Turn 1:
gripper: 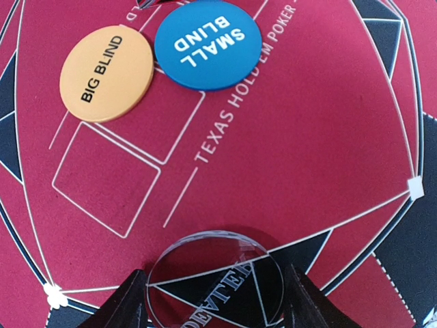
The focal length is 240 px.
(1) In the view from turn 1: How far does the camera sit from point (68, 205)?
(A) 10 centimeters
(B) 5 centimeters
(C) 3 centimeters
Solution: A
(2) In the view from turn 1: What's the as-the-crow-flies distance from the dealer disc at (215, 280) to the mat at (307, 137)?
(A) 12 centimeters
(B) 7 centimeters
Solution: B
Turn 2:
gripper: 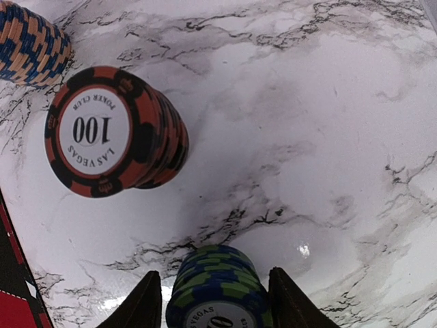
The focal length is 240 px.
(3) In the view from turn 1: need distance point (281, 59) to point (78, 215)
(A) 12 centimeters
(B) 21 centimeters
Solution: A
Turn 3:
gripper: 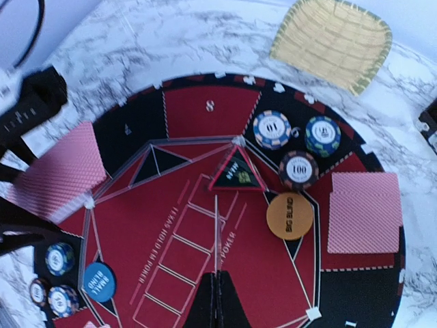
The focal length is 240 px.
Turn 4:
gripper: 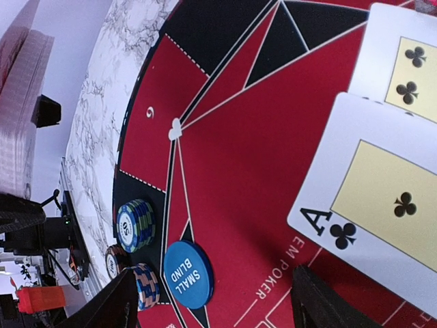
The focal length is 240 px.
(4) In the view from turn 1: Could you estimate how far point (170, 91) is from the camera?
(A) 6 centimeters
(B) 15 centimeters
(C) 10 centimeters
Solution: C
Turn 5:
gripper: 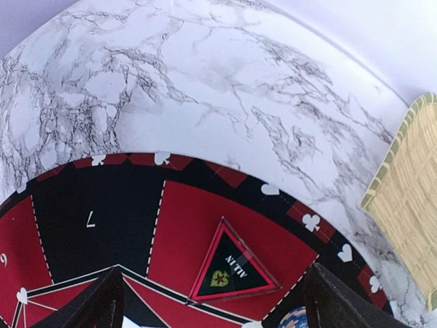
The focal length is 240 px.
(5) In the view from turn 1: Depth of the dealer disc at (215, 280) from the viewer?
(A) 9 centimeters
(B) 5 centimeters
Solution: A
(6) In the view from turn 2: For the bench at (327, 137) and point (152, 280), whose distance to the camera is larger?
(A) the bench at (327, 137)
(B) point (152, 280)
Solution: A
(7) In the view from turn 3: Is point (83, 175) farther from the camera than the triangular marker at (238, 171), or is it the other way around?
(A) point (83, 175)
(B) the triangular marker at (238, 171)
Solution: B
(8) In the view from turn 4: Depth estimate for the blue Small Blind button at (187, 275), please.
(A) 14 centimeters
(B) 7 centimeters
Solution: A
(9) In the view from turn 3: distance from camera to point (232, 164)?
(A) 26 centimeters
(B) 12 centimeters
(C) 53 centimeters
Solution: A
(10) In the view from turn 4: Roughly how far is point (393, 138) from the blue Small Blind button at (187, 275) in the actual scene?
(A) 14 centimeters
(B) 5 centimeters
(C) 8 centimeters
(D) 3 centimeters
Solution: A
